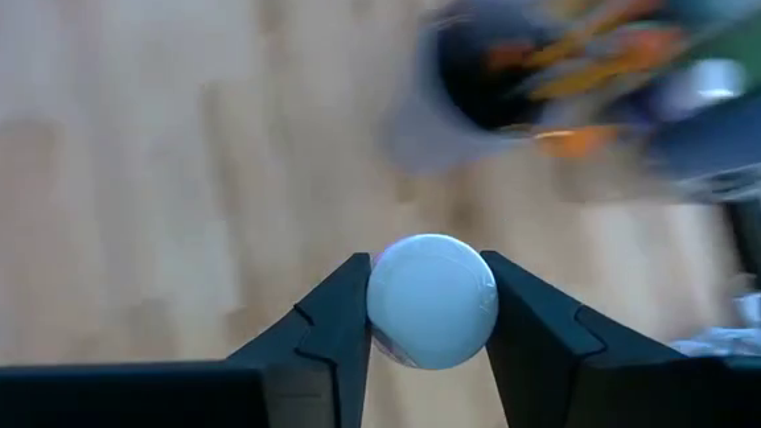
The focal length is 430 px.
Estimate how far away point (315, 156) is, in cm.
30.7
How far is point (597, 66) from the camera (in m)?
0.191
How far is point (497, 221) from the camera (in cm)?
33.2
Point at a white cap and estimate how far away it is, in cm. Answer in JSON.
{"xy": [431, 299], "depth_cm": 8.9}
